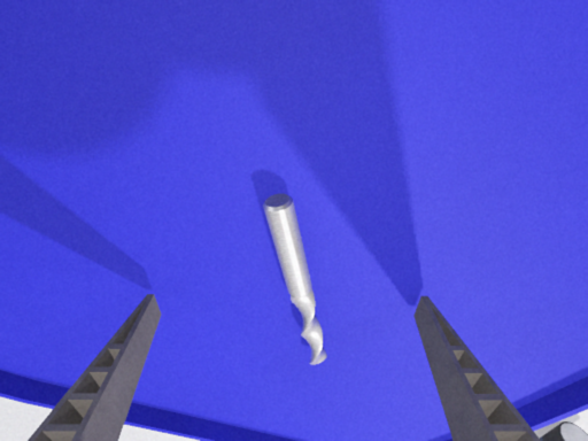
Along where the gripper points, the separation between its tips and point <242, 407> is 7 millimeters.
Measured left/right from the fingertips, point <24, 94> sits 68 millimeters left.
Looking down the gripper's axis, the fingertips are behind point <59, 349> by 10 millimeters.
